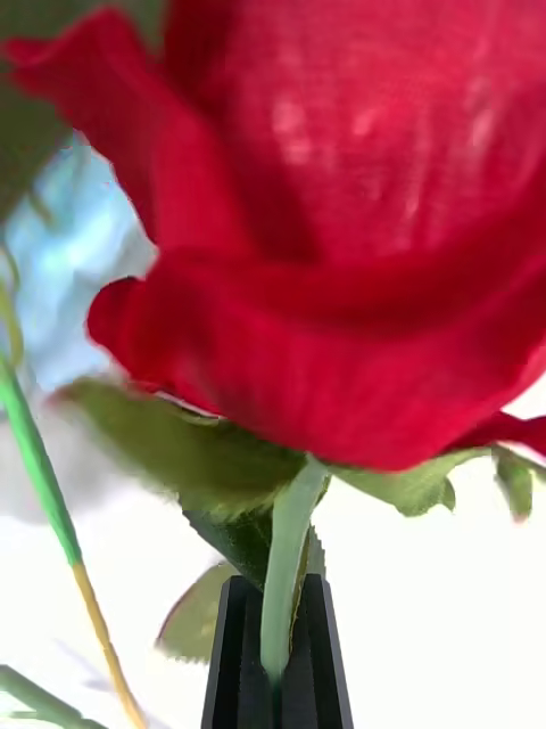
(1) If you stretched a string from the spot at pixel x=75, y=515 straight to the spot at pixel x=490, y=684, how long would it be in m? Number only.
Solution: 0.138
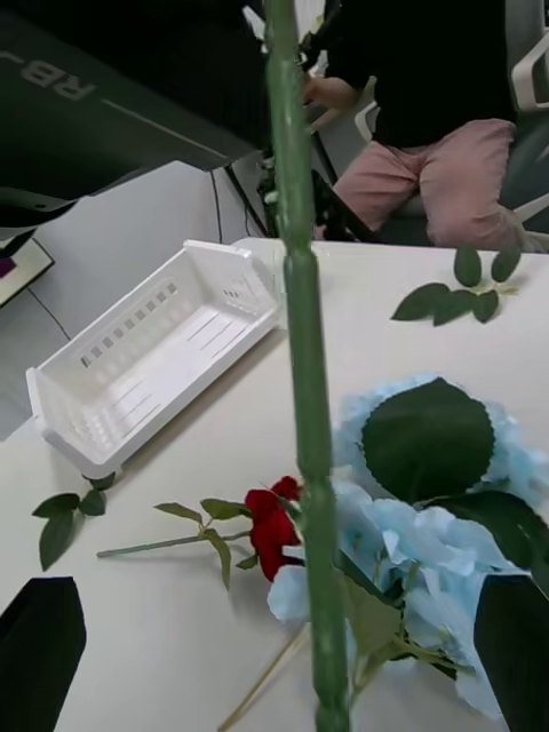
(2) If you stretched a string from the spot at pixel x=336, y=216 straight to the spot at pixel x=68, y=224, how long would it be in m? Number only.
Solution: 1.490
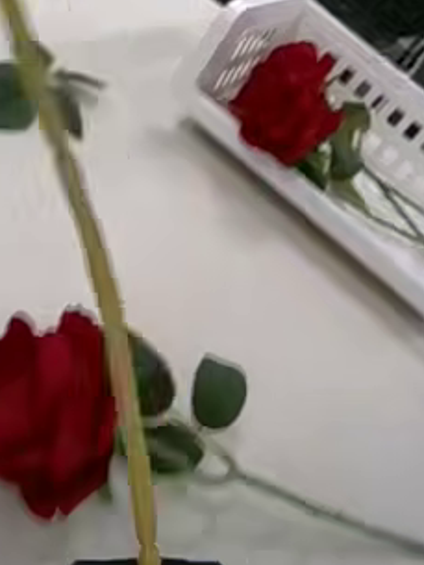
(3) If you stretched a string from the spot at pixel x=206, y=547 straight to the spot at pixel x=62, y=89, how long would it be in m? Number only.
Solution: 0.392
